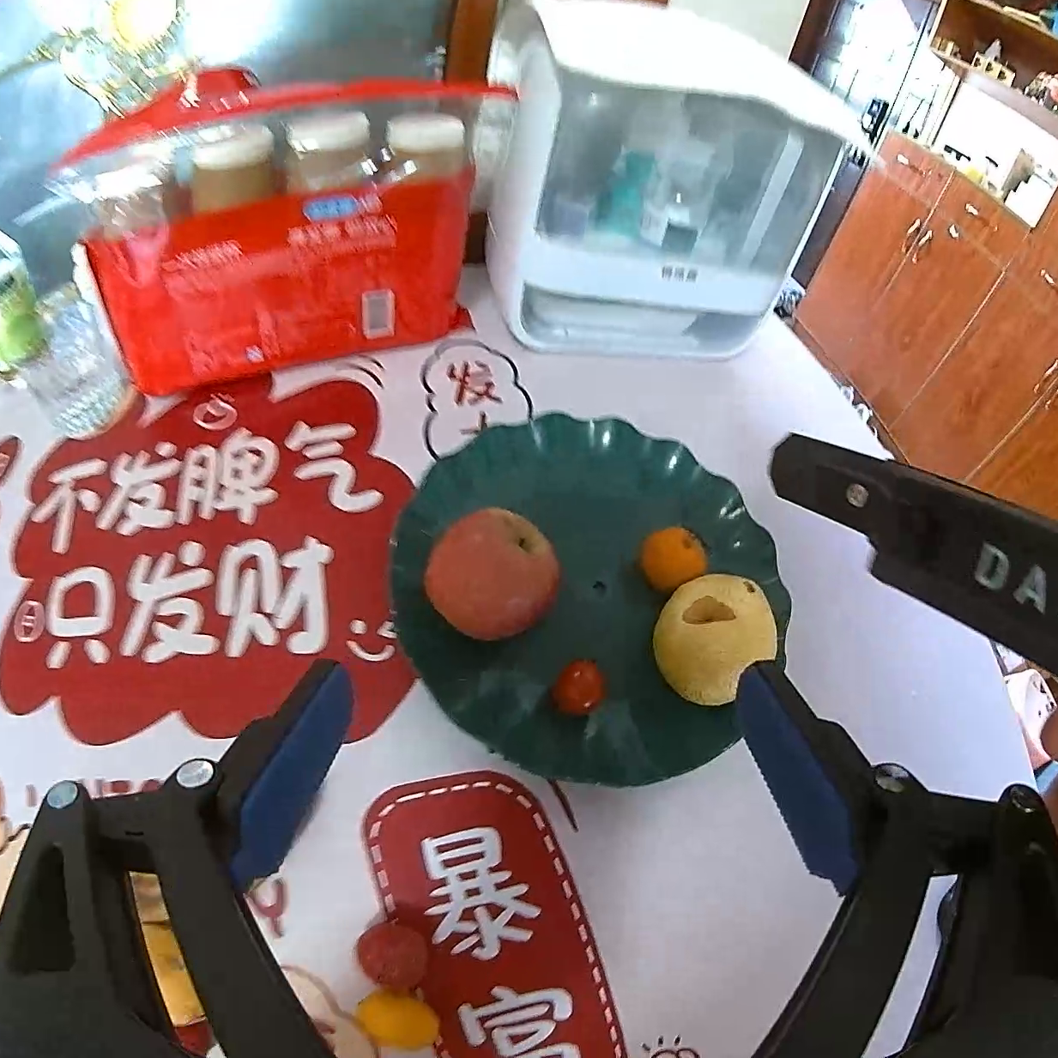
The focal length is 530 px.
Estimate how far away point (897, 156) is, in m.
1.188
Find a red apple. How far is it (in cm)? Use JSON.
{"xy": [492, 573], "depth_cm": 24.8}
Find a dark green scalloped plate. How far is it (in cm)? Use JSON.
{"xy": [592, 475], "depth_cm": 35.4}
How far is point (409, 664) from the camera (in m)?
0.247
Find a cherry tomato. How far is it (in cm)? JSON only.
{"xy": [578, 687], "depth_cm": 25.5}
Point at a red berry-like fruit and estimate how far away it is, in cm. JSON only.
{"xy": [392, 954], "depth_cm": 16.6}
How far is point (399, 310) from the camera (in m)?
0.376
